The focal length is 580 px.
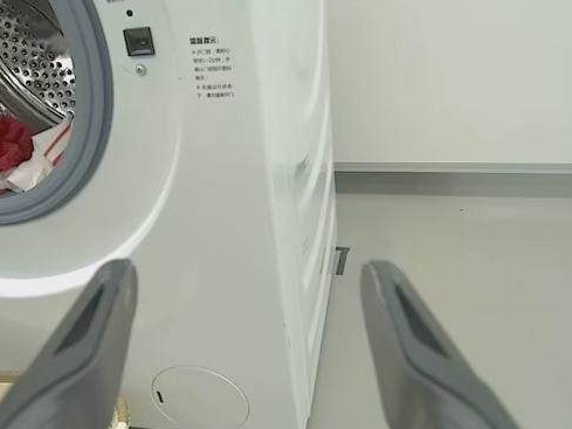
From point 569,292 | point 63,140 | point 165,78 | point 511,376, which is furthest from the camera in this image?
point 569,292

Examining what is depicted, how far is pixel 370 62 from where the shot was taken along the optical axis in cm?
101.3

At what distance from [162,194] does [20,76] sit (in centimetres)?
51.4

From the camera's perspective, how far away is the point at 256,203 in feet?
1.551

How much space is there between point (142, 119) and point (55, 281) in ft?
0.676

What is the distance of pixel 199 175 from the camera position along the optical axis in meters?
0.470

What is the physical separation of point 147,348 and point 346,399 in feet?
0.845

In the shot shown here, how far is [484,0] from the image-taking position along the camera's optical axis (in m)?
0.949

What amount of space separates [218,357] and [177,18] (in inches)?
12.59

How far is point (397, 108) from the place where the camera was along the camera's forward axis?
1038 mm

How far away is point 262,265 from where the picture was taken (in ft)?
1.646

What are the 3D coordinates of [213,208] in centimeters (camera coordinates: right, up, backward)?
(-6.2, 0.5, -48.1)

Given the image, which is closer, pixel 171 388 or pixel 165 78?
pixel 165 78

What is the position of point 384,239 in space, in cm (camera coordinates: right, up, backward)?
(16.5, -4.3, -100.1)

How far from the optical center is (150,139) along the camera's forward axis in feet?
1.569

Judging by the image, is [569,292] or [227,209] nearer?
[227,209]

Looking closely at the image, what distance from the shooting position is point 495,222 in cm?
101.9

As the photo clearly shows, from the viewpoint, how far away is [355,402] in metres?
0.679

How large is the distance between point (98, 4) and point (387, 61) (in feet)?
2.157

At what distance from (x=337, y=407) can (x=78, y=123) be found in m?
0.436

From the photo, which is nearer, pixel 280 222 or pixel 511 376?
pixel 280 222

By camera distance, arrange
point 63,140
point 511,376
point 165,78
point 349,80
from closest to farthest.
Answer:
1. point 165,78
2. point 63,140
3. point 511,376
4. point 349,80

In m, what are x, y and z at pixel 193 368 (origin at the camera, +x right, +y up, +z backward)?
(-0.097, -0.161, -0.580)
